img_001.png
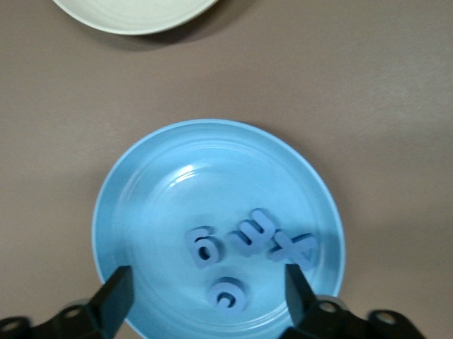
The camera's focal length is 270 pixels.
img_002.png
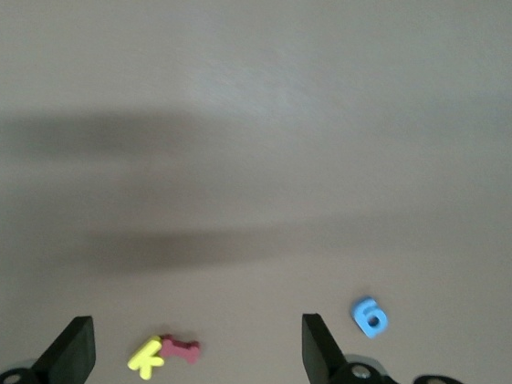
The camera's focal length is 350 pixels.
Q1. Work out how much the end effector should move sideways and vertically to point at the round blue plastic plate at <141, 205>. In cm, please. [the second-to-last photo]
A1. To line the gripper up with the round blue plastic plate at <141, 205>, it should move 6.1 centimetres to the left and 2.3 centimetres up.

